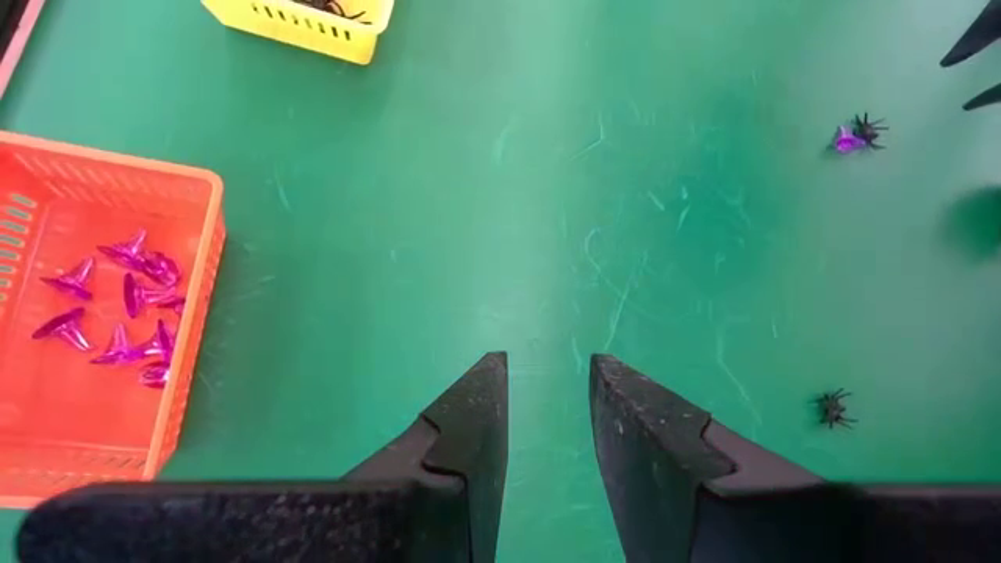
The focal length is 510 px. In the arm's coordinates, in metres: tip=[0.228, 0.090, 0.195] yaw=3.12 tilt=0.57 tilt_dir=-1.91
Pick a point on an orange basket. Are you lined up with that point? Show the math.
Orange basket: pixel (94, 311)
Going straight down, the gripper lands at: (456, 383)
Error right in the image ≈ -0.191 m
Error up in the image ≈ 0.036 m
Image right, in the arm's axes = (cos(yaw), sin(yaw)) = (cos(3.12), sin(3.12)) = (-1.000, 0.022)
Image up, in the arm's axes = (-sin(yaw), cos(yaw)) = (-0.022, -1.000)
Move = error right · image right + error up · image up = -0.191 · (-1.000, 0.022) + 0.036 · (-0.022, -1.000) = (0.190, -0.040) m
New position = tip + move = (0.228, 0.090) + (0.190, -0.040) = (0.418, 0.050) m
Length of the move = √(0.190² + (-0.040)²) = 0.194 m
Lined up (within 0.02 m)? 0.194 ≥ 0.02, so no
